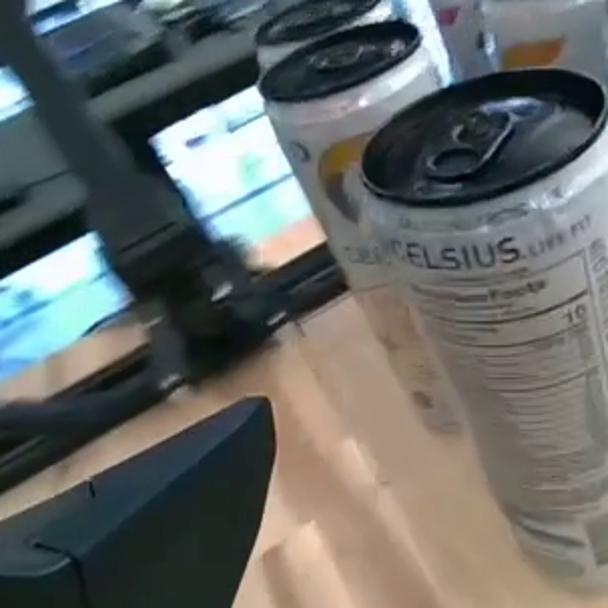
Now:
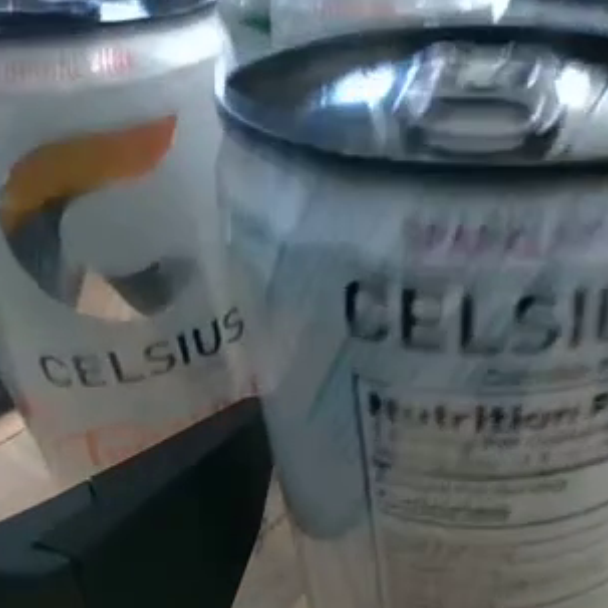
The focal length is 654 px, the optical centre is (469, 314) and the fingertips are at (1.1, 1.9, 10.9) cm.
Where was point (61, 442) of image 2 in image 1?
[359, 292]
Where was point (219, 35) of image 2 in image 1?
[424, 61]
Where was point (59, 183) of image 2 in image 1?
[339, 162]
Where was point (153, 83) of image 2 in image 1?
[378, 105]
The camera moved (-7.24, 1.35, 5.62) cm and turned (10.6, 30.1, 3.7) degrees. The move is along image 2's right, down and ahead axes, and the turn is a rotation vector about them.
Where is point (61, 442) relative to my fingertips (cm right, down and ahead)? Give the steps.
In image 1: (359, 292)
Lens distortion: small
With the camera's turn undone = (359, 292) rotated by (-10.6, -30.1, -3.7) degrees = (-76, 451)
Shift in x = -76 - 61 = -137 px
Pixels from centre = -76 - 469 = -545 px
Depth = (focal length * move right - pixels from centre * move ahead) / shift = (654 * (-7.24) - (-545) * 5.62) / (-137) = (-4734.96 - (-3062.9)) / (-137) = -1672.06 / (-137) = 12.2 cm
Right of the camera = (x - centre x) * depth / focal length = (61 - 469) * 12.2 / 654 = -7.6 cm
Down from the camera = (y - centre y) * depth / focal length = (442 - 314) * 12.2 / 654 = 2.4 cm
From the fingertips = (right, down, depth) - fingertips = (-7.6, 2.4, 12.2) - (1.1, 1.9, 10.9) = (-8.7, 0.5, 1.3) cm
Would closing now pinch that exact spot? no
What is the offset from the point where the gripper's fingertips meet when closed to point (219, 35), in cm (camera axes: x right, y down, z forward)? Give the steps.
In image 1: (424, 61)
Lens distortion: small
With the camera's turn undone = (424, 61) rotated by (-10.6, -30.1, -3.7) degrees = (26, 175)
Shift in x = 26 - 219 = -193 px
Pixels from centre = 26 - 469 = -443 px
Depth = (focal length * move right - pixels from centre * move ahead) / shift = (654 * (-7.24) - (-443) * 5.62) / (-193) = (-4734.96 - (-2489.66)) / (-193) = -2245.3 / (-193) = 11.6 cm
Right of the camera = (x - centre x) * depth / focal length = (219 - 469) * 11.6 / 654 = -4.4 cm
Down from the camera = (y - centre y) * depth / focal length = (35 - 314) * 11.6 / 654 = -4.9 cm
From the fingertips = (right, down, depth) - fingertips = (-4.4, -4.9, 11.6) - (1.1, 1.9, 10.9) = (-5.5, -6.8, 0.7) cm
Would closing now pinch that exact spot? no
